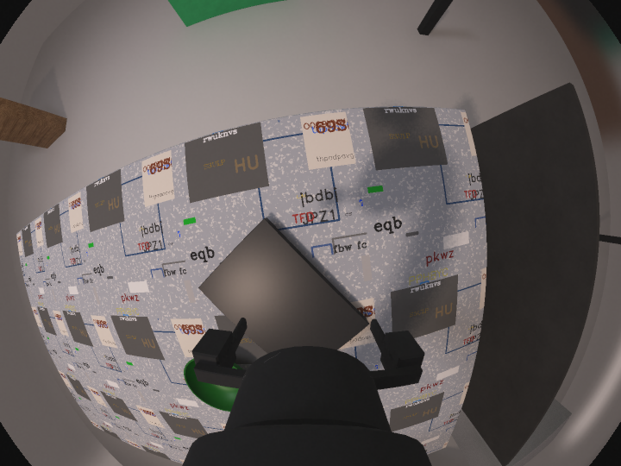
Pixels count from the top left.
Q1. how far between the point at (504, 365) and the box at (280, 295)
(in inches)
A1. 24.3

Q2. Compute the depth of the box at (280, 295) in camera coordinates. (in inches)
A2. 12.3

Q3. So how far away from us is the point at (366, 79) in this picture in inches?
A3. 41.0

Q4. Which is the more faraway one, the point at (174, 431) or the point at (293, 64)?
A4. point at (293, 64)

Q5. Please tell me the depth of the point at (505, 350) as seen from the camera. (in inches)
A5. 14.7

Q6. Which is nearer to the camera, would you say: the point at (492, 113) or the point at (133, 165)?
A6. point at (133, 165)

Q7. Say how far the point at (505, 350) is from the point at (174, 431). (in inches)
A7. 36.3

